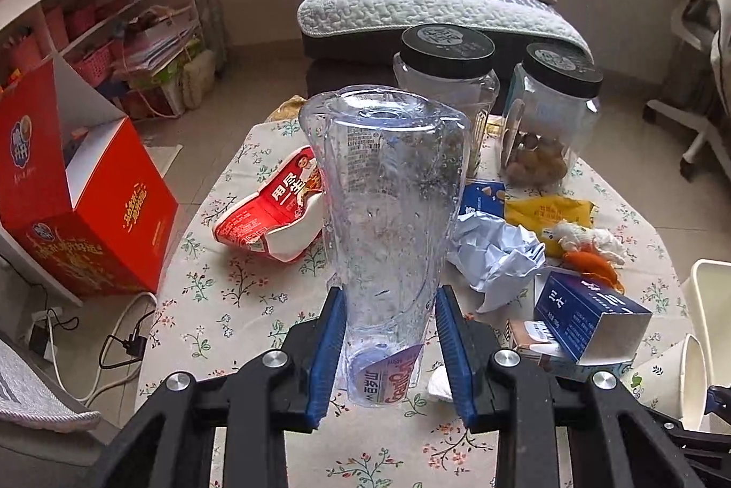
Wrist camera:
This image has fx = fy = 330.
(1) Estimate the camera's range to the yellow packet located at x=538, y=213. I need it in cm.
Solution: That's 33.4 centimetres.
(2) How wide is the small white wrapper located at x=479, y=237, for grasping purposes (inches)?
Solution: Maybe 2.8 inches.
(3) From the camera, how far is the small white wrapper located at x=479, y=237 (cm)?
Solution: Its depth is about 28.3 centimetres.
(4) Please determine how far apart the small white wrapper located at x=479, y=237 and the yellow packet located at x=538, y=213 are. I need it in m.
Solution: roughly 0.099 metres
